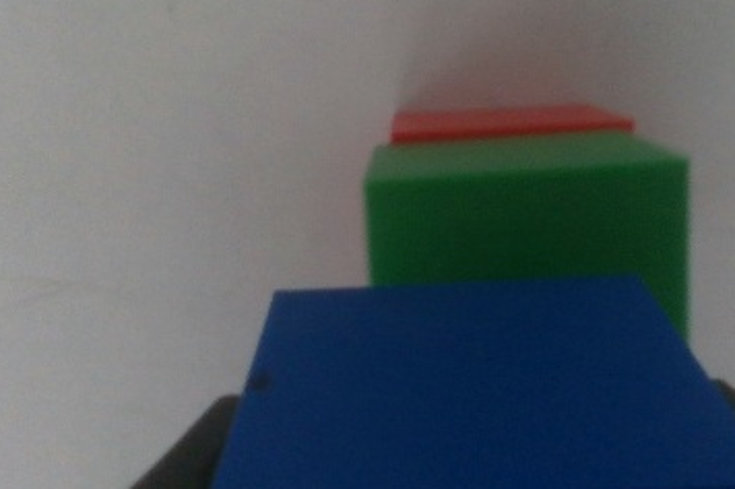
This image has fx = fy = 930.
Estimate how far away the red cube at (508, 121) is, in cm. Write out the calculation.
True size ≈ 6.0 cm
Endpoints: (390, 128), (625, 116)
Size in the image = √((625 − 390)² + (128 − 116)²) = 235 px
Depth = focal length × true size / size in the image = 930 × 6.0 / 235 = 23.7 cm
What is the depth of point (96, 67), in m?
0.220
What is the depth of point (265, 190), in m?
0.229
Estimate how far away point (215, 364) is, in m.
0.237
